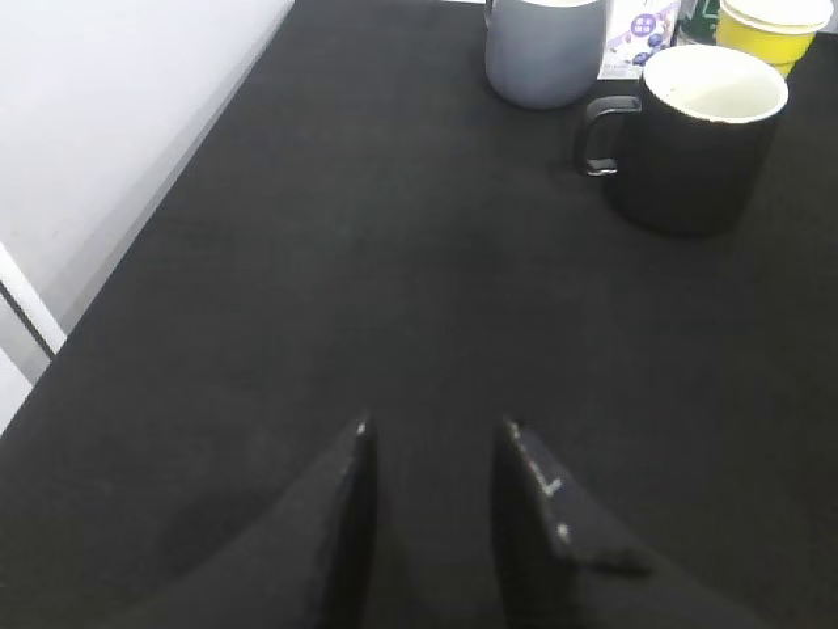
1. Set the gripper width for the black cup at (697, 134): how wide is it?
Probably around 10.5 centimeters.
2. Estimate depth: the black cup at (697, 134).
Approximately 36.1 centimeters.
